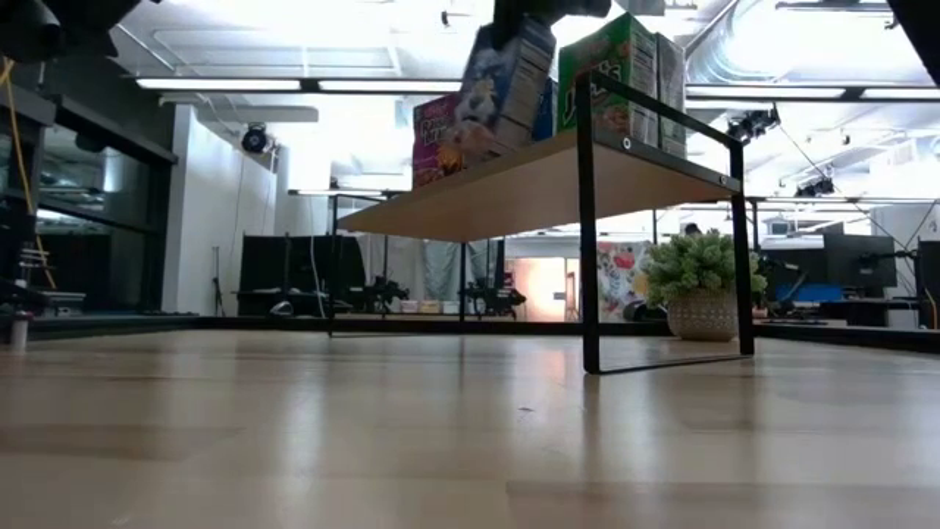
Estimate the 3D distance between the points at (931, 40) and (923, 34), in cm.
0.9
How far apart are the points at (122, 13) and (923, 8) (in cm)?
67.1
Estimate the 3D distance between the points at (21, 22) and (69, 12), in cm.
3.5
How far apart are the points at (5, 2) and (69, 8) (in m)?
0.040
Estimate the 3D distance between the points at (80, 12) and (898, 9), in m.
0.688
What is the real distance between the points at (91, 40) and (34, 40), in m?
0.043
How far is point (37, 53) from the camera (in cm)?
41.9
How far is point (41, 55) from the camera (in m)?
0.423
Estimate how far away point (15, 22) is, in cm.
38.4
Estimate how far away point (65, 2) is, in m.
0.398
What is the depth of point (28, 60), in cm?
42.4
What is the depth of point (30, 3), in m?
0.389
